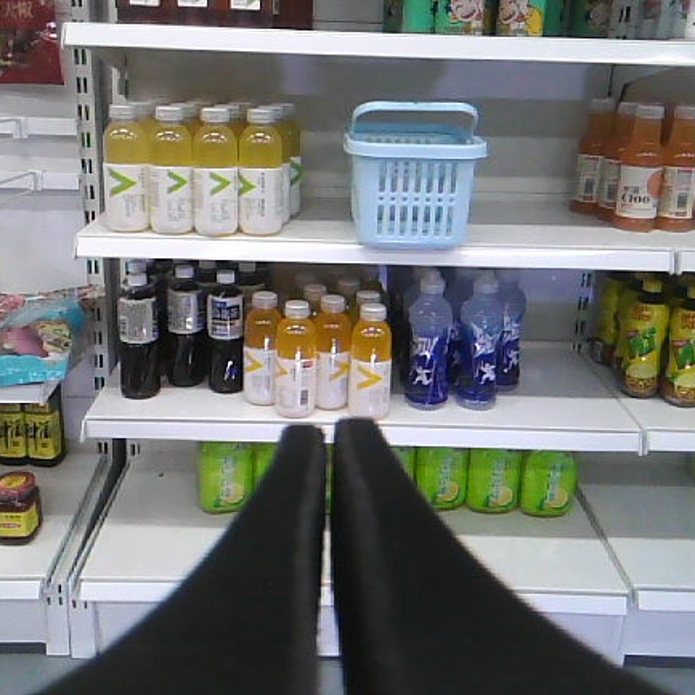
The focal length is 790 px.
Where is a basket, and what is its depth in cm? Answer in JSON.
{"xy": [413, 169], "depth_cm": 109.1}
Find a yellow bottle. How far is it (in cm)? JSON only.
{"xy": [334, 333], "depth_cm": 125.3}
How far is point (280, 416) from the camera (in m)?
1.267
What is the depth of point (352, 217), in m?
1.331
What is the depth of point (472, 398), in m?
1.314
